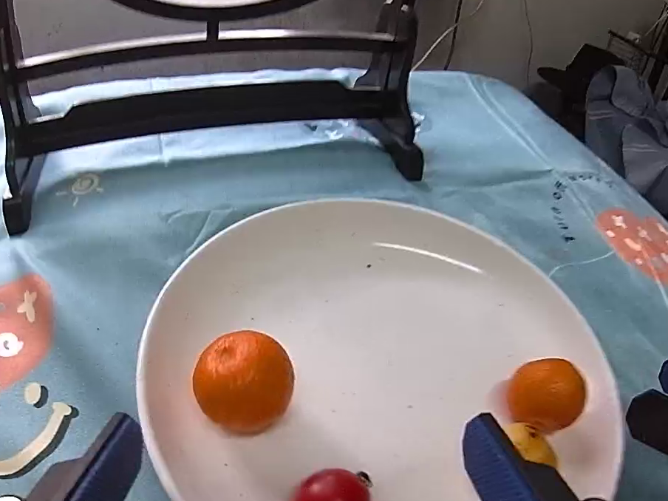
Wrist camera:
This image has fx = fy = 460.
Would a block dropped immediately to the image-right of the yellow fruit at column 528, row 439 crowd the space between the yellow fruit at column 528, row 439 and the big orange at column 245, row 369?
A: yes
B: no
B
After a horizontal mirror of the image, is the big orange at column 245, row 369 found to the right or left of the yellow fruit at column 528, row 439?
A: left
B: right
B
